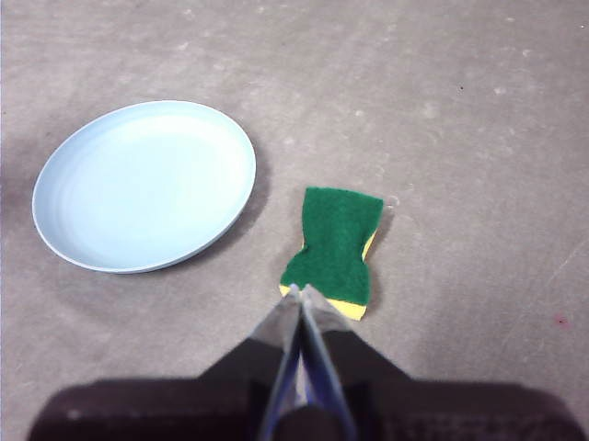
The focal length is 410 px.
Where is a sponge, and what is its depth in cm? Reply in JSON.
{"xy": [335, 246], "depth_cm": 32.4}
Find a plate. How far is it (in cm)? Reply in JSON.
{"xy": [144, 186], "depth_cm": 39.8}
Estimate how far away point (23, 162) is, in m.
0.433
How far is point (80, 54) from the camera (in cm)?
53.7
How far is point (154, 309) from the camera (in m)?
0.337
